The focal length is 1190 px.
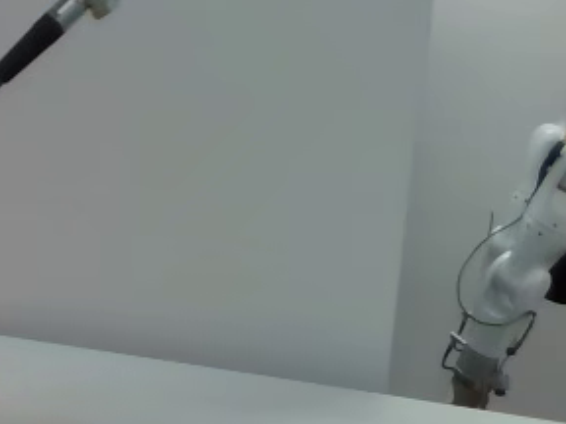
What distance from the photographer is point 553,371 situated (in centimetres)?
245.2

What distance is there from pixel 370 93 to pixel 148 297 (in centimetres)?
20.7

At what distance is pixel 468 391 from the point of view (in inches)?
82.77

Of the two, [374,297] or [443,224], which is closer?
[374,297]

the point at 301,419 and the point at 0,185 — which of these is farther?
the point at 0,185

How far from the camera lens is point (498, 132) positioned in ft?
8.099

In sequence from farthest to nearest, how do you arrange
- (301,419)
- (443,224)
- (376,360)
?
1. (443,224)
2. (376,360)
3. (301,419)

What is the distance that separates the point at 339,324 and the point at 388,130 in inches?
5.31

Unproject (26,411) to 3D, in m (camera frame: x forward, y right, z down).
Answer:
(0.670, -0.145, 0.114)

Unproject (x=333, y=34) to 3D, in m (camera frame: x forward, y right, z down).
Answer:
(0.794, 0.032, -0.117)

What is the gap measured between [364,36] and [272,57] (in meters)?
0.061

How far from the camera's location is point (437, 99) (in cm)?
247.3

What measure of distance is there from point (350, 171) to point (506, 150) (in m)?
1.716

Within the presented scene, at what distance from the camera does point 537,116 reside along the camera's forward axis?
2457mm

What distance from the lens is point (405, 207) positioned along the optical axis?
2.642 ft

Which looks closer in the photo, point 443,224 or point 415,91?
point 415,91

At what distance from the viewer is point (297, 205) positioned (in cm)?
81.0

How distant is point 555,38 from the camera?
2.432m

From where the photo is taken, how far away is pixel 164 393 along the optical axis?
2.407ft

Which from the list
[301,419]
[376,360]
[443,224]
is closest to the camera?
[301,419]

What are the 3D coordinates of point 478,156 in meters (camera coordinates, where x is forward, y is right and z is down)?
(2.479, 0.390, -0.113)

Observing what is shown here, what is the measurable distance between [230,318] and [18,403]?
0.614ft

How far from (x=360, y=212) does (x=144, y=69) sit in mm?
175
